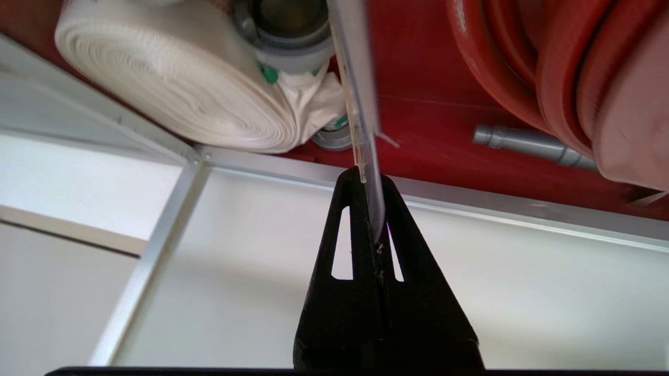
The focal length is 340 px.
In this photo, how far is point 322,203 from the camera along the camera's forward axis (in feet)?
1.665

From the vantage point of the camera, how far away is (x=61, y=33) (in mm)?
272

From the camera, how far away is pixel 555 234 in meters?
0.423

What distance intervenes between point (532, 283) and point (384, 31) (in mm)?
368

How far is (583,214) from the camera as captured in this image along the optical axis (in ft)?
1.306

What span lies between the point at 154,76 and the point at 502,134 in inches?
16.16

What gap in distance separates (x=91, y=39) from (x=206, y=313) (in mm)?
374

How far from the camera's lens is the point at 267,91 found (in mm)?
349

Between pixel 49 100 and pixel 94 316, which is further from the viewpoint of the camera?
pixel 94 316

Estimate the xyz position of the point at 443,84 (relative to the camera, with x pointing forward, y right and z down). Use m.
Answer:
(0.482, 0.153, -0.148)

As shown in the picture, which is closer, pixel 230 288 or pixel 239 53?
pixel 239 53

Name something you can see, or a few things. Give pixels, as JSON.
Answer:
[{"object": "card", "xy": [360, 98]}]

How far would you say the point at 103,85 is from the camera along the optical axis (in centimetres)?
36.3

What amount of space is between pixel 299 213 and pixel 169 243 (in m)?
0.189

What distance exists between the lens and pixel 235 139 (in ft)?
1.607

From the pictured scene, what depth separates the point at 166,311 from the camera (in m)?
0.497

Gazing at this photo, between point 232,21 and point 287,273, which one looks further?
point 287,273

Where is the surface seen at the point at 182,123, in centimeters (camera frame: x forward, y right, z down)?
(45.9, -20.7, -8.8)
